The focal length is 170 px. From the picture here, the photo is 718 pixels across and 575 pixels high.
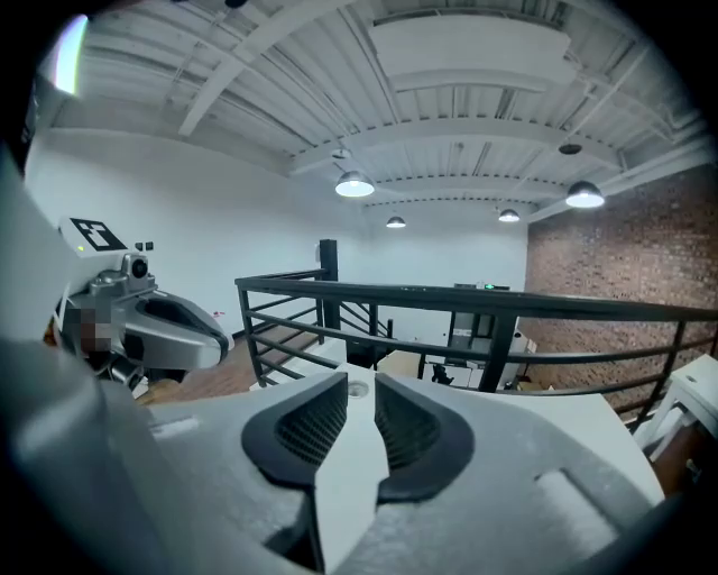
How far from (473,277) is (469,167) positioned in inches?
143.08

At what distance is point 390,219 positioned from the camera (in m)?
4.33

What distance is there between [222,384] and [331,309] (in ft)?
4.75

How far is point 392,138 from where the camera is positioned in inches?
73.58

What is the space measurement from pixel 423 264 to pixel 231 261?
17.919ft

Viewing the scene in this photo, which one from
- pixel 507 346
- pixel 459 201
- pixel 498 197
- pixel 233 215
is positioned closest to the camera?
pixel 507 346

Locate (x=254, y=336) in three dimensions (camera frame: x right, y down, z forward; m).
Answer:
(-0.752, 0.335, 1.061)

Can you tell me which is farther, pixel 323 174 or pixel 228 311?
pixel 323 174

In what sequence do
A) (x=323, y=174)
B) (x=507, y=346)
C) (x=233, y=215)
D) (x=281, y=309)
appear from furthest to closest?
(x=323, y=174) → (x=281, y=309) → (x=233, y=215) → (x=507, y=346)

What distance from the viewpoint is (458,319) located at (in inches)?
246.35

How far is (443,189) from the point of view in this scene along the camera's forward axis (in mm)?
3416

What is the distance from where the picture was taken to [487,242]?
4.74m

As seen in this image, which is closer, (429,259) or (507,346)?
(507,346)

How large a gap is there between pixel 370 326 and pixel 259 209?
3.12 meters

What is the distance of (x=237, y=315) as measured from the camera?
7.116 ft

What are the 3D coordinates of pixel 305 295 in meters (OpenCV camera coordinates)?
(-0.255, 0.033, 0.766)

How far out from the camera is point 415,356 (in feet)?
16.71

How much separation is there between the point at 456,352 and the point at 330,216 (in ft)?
13.71

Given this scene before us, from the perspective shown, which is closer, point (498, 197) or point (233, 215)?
point (233, 215)

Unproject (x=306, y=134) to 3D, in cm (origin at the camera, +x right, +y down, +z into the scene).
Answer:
(-81.6, -235.6, 198.4)

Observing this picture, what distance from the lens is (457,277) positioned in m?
5.39

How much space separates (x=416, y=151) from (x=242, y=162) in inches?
112.72

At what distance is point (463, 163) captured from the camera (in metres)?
2.62
